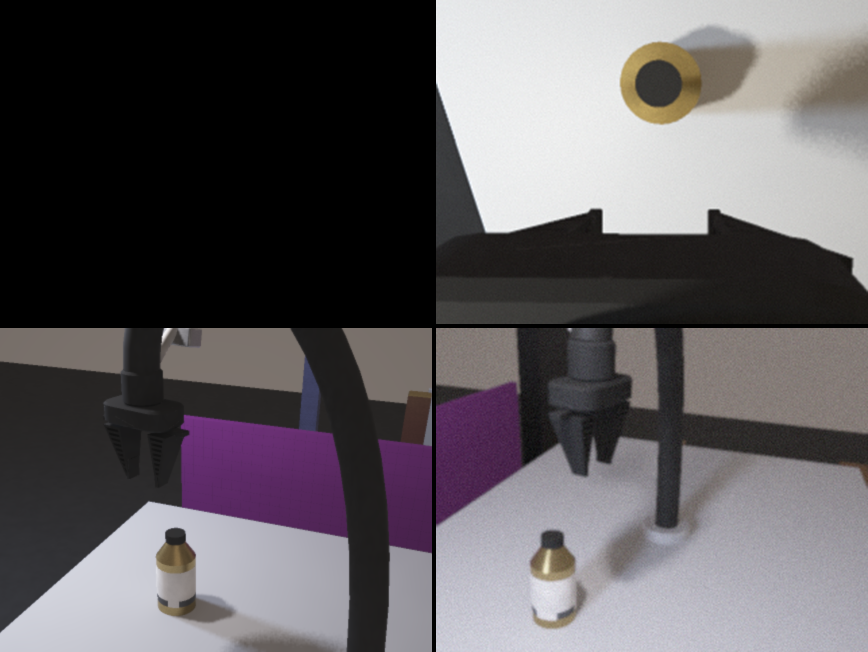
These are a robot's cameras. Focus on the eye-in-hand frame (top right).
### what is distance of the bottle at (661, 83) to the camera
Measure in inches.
That's 10.2 in.

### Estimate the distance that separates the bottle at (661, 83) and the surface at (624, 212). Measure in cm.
Approximately 18.3 cm.

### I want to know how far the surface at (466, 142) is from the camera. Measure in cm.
40.6 cm.

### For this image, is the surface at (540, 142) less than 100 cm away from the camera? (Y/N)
Y

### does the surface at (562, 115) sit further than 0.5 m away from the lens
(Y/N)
N

